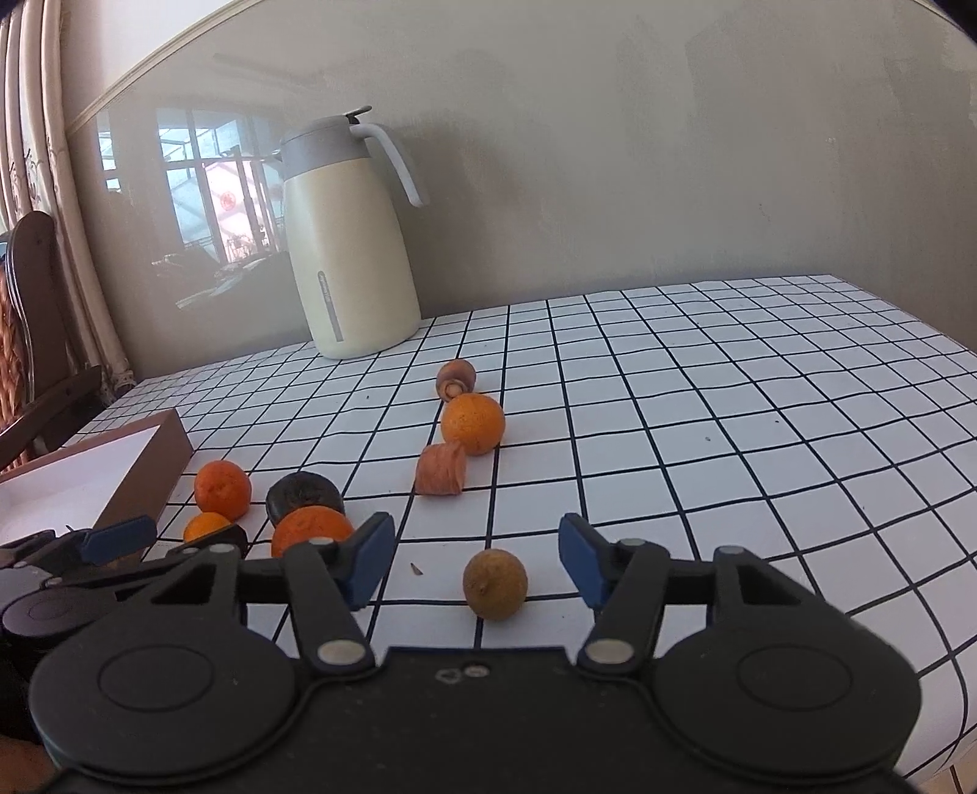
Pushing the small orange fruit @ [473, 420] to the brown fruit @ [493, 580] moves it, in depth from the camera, closer
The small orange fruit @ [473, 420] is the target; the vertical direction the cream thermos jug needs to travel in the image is down.
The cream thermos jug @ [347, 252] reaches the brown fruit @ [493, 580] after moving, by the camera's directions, 6 inches right, 9 inches down and 11 inches back.
